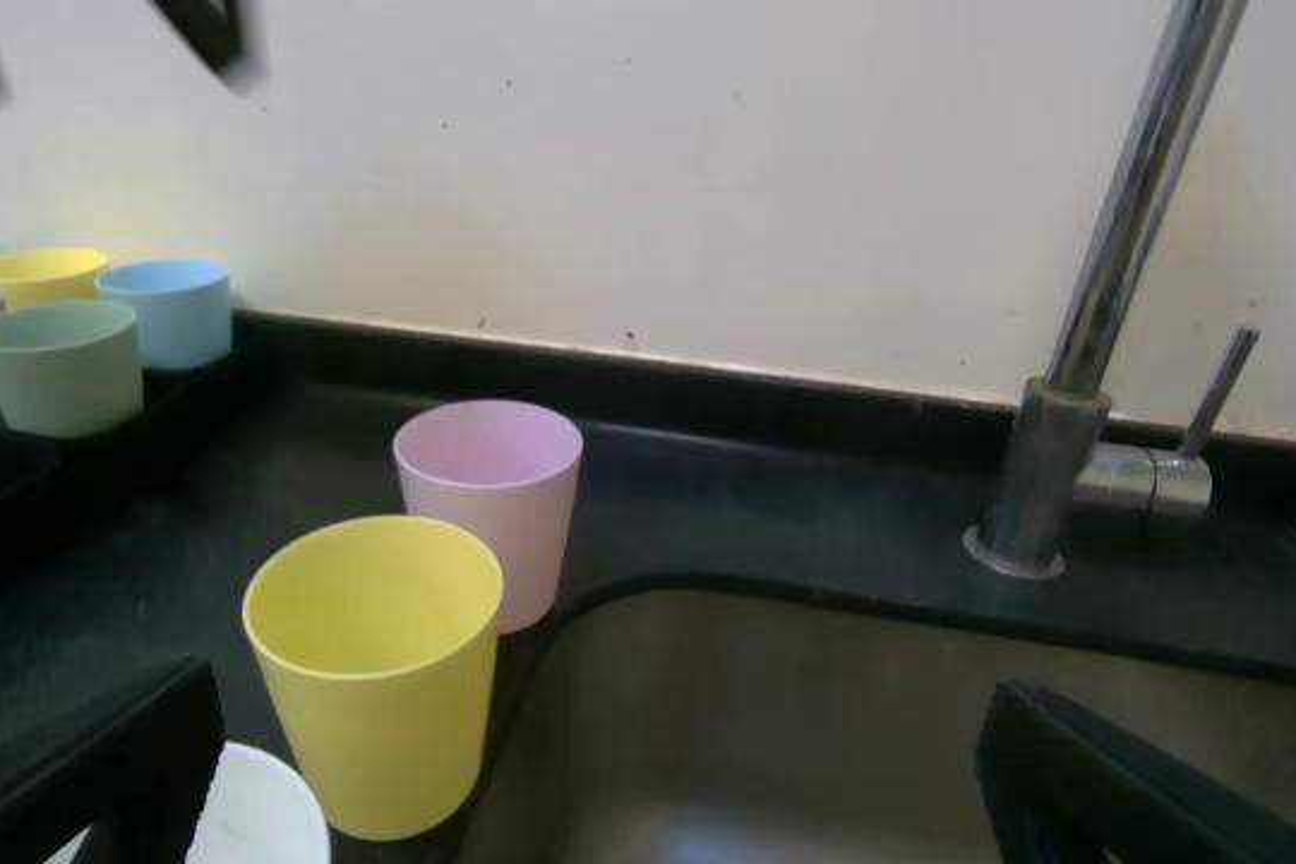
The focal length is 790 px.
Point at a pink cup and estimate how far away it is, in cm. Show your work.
Location: (488, 505)
Edges: (407, 504), (569, 526)
Span in the image = √((569 − 407)² + (526 − 504)²) = 163 px
Real span ≈ 6.6 cm
Distance = focal length × real span ÷ span in the image = 790 × 6.6 ÷ 163 = 32.0 cm
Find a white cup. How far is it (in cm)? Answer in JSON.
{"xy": [265, 805], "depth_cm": 17.3}
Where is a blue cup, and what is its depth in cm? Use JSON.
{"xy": [164, 308], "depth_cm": 45.2}
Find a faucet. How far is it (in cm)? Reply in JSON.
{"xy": [1093, 313], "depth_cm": 33.6}
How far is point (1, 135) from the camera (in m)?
0.52
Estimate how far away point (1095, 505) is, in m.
0.36
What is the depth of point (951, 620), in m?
0.35
